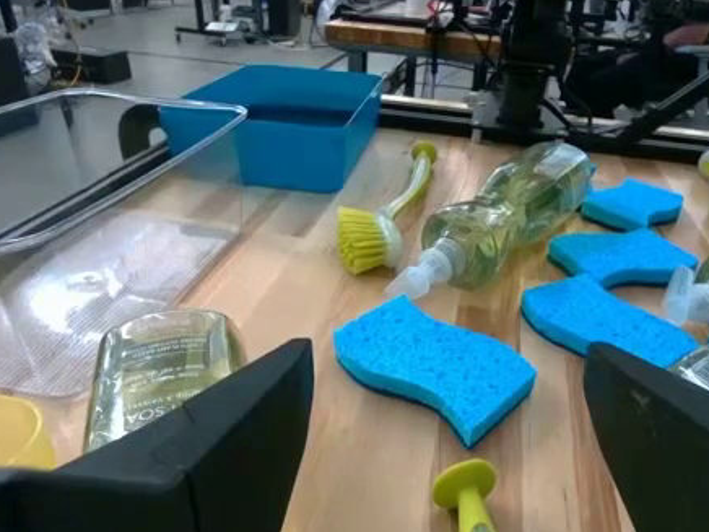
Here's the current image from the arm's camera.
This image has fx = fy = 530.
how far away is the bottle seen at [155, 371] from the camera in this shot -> approx. 21.6 cm
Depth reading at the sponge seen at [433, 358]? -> approx. 29.6 cm
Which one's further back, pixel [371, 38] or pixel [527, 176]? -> pixel [371, 38]
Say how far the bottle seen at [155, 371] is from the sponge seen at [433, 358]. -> approx. 14.7 cm
